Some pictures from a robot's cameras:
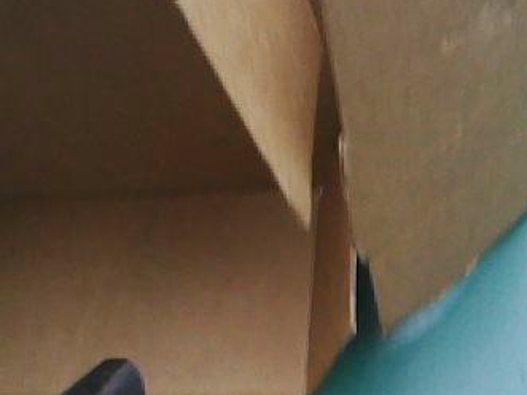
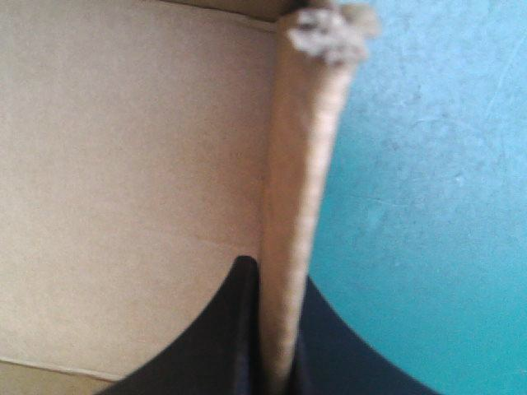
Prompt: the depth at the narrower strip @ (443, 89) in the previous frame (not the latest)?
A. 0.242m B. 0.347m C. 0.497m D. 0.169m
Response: A.

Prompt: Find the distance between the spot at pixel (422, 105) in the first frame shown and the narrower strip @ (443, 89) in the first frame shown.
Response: 0.009m.

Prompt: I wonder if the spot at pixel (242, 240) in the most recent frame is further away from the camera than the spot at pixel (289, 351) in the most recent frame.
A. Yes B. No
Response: A.

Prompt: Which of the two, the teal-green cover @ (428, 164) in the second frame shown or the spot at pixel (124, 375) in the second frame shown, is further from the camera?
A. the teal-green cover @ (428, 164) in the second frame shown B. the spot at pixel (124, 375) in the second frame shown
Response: B.

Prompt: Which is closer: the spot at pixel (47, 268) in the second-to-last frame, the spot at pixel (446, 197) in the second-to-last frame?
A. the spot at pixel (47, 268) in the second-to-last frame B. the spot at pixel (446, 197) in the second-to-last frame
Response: B.

